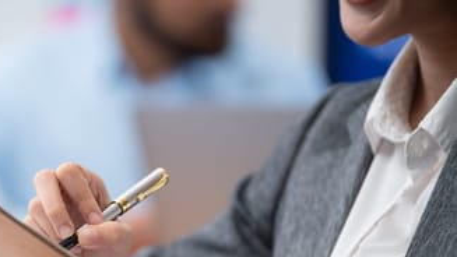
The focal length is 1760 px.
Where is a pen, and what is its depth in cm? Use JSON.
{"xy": [127, 200], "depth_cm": 143.1}
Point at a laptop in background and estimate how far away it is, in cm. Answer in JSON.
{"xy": [206, 157], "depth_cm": 217.6}
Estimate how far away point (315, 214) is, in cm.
147.1
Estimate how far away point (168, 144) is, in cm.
218.2
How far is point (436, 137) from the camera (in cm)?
139.6
